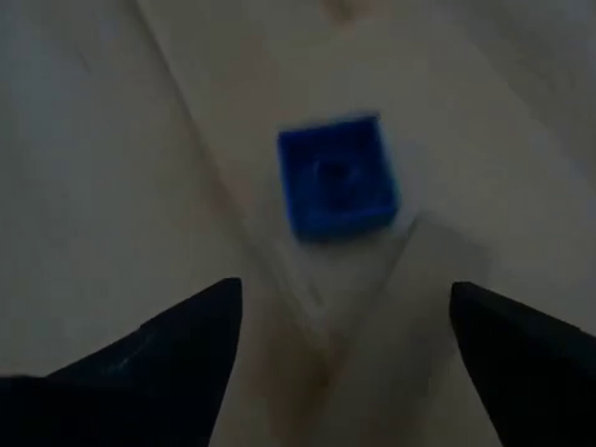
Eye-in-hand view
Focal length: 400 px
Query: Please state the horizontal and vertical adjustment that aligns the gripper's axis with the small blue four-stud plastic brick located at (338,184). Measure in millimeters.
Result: Go 3 millimeters left and 23 millimeters up.
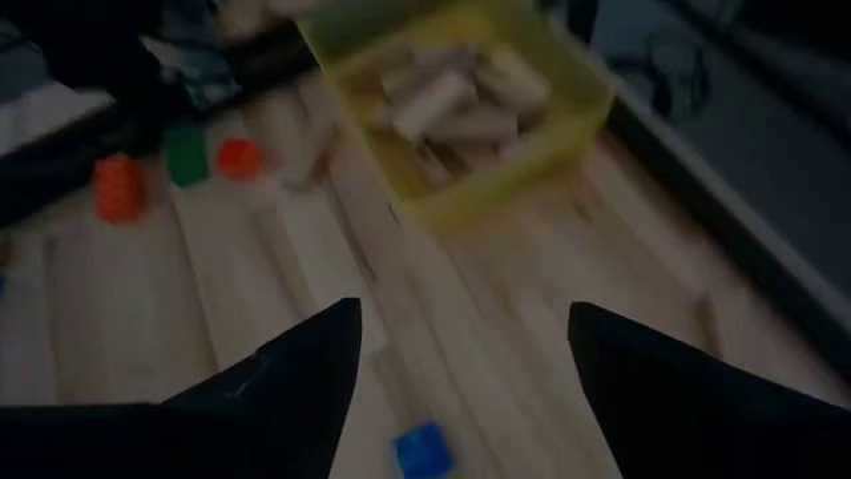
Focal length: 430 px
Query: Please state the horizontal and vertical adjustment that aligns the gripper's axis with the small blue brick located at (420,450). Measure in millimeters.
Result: Go 16 millimeters left and 175 millimeters down.
